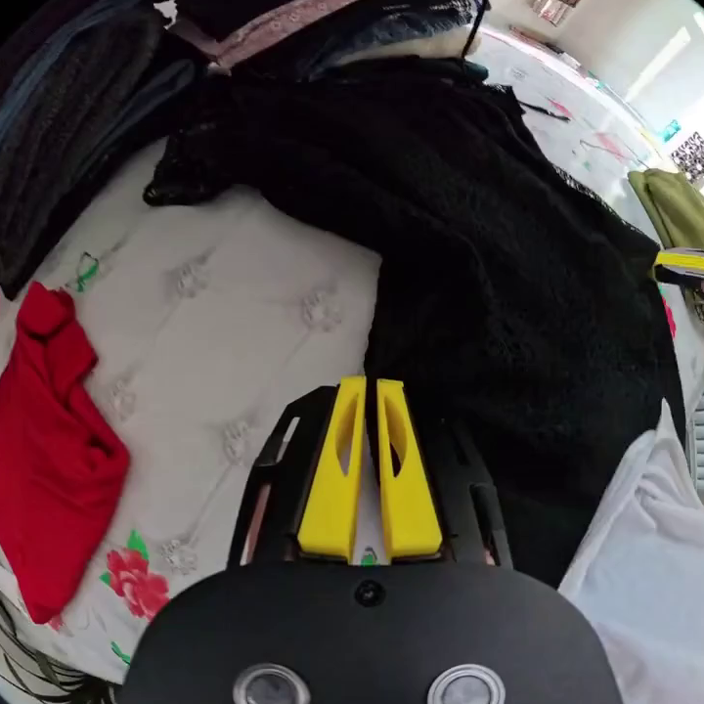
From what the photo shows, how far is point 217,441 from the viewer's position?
0.199m

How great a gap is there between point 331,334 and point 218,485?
6.07 inches

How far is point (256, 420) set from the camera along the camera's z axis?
0.674ft

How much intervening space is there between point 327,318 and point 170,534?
0.768 feet

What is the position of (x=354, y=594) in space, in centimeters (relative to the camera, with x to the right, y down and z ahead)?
(-0.1, 4.8, 4.1)

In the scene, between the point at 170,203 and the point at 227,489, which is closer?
the point at 227,489

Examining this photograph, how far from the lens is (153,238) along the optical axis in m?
0.236

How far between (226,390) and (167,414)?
59 millimetres

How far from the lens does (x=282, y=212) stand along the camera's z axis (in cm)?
25.1

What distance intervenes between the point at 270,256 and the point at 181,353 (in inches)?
4.50

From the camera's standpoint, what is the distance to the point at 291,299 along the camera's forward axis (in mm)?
230

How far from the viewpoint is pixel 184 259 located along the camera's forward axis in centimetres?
23.2

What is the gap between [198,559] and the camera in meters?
0.172

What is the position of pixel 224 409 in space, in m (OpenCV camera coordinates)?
(-0.103, 0.044, 0.206)

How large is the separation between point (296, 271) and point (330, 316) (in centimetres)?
5.1

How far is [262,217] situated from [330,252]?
0.261ft

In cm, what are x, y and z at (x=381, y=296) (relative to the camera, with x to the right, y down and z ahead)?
(2.5, -4.7, 23.1)

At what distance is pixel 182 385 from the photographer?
0.679 feet

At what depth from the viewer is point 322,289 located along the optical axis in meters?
0.234

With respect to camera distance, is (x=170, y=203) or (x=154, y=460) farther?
(x=170, y=203)
